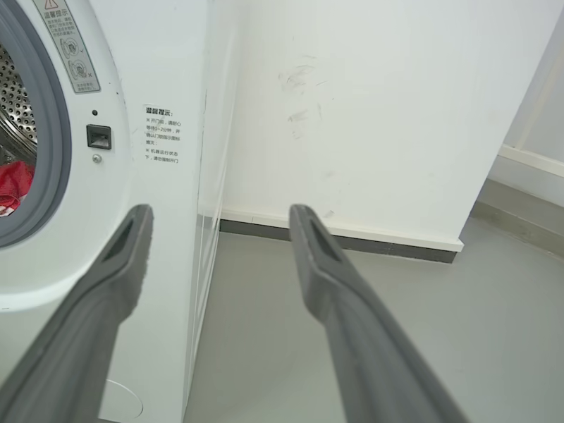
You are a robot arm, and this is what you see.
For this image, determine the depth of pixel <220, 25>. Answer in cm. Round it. 28 centimetres
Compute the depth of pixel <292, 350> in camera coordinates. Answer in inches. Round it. 29 inches
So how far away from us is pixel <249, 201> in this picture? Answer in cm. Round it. 98 centimetres
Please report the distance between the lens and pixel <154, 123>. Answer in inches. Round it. 11 inches
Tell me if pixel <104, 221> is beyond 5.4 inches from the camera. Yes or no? Yes
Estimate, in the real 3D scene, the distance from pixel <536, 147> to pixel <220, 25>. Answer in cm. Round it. 142 centimetres
